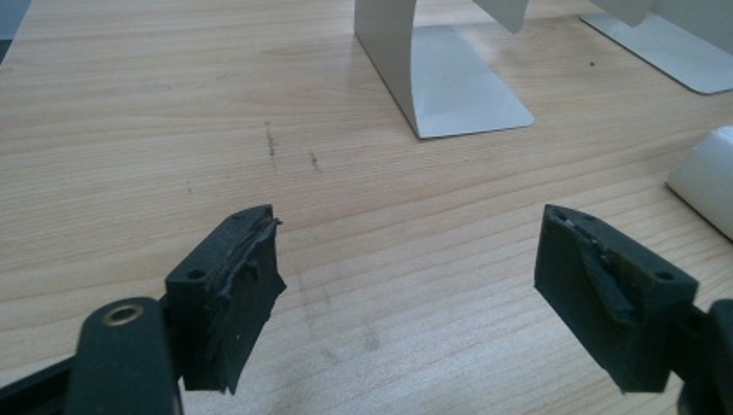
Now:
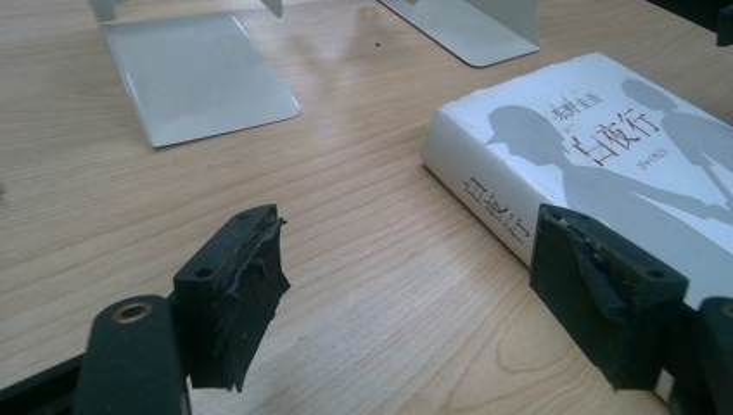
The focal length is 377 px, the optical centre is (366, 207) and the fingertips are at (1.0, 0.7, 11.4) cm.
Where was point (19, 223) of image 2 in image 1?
[333, 186]
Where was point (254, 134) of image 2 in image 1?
[497, 136]
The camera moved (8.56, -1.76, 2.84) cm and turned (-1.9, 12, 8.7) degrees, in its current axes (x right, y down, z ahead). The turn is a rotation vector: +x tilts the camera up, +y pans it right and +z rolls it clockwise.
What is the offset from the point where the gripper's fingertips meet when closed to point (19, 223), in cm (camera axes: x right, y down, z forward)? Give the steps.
In image 1: (333, 186)
Lens distortion: small
With the camera's turn undone = (333, 186) rotated by (1.9, -12, -8.7) degrees = (247, 184)
Parallax in x = 247 - 19 = 228 px
Pixels from centre = 247 - 366 = -119 px
Depth = (focal length * move right - pixels from centre * move ahead) / parallax = (377 * 8.56 - (-119) * 2.84) / 228 = (3227.12 - (-337.96)) / 228 = 3565.08 / 228 = 15.6 cm
Right of the camera ~ -14.5 cm
Down from the camera ~ 0.7 cm
From the fingertips = (right, down, depth) - fingertips = (-14.5, 0.7, 15.6) - (1.0, 0.7, 11.4) = (-15.5, 0.0, 4.2) cm
Between the fingers? no
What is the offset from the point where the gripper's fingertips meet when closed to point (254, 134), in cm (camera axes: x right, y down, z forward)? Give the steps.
In image 1: (497, 136)
Lens distortion: small
With the camera's turn undone = (497, 136) rotated by (1.9, -12, -8.7) degrees = (402, 114)
Parallax in x = 402 - 254 = 148 px
Pixels from centre = 402 - 366 = 36 px
Depth = (focal length * move right - pixels from centre * move ahead) / parallax = (377 * 8.56 - 36 * 2.84) / 148 = (3227.12 - 102.24) / 148 = 3124.88 / 148 = 21.1 cm
Right of the camera = (x - centre x) * depth / focal length = (254 - 366) * 21.1 / 377 = -6.3 cm
Down from the camera = (y - centre y) * depth / focal length = (134 - 207) * 21.1 / 377 = -4.1 cm
From the fingertips = (right, down, depth) - fingertips = (-6.3, -4.1, 21.1) - (1.0, 0.7, 11.4) = (-7.3, -4.8, 9.7) cm
Between the fingers? no
